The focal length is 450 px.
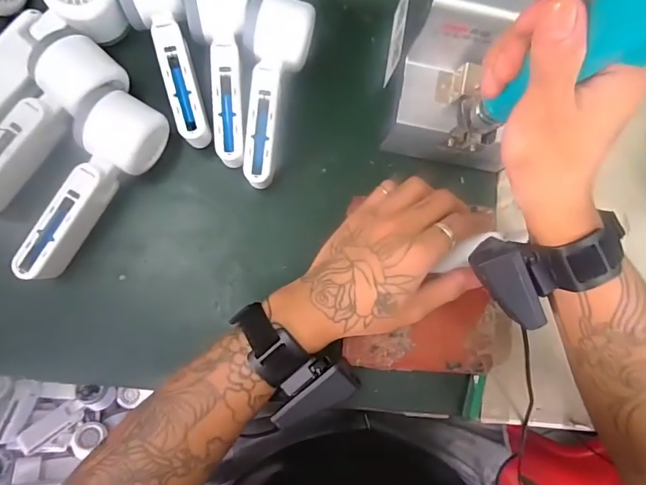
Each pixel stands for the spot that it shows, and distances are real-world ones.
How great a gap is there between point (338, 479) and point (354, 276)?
23.4 centimetres

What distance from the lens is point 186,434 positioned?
317 mm

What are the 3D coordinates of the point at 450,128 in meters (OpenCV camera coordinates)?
(0.104, -0.093, 0.358)

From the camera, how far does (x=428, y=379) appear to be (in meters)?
0.404

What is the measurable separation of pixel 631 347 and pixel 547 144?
0.508 feet

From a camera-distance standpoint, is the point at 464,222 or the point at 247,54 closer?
the point at 464,222

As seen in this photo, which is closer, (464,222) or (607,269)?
(607,269)

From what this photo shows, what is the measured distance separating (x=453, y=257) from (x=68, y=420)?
2.557ft

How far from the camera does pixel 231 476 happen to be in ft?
1.661

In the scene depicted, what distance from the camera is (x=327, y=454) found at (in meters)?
0.483

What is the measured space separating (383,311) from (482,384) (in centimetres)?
14.7

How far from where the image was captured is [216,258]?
0.407 metres

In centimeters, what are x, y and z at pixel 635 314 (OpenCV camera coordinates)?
(20.4, 4.7, 28.5)

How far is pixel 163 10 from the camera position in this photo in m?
0.384

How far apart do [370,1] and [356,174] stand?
17.6cm

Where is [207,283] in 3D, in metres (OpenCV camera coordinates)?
(-0.104, 0.037, 0.405)

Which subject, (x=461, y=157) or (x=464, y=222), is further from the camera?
(x=461, y=157)

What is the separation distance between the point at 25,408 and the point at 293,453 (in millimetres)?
570

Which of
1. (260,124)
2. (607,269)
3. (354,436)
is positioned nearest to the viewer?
(607,269)

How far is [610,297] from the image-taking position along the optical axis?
28.5 cm

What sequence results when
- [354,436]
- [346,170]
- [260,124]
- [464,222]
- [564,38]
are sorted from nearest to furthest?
[564,38], [464,222], [260,124], [346,170], [354,436]

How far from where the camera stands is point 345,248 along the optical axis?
341 millimetres

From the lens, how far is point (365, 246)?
0.331 m
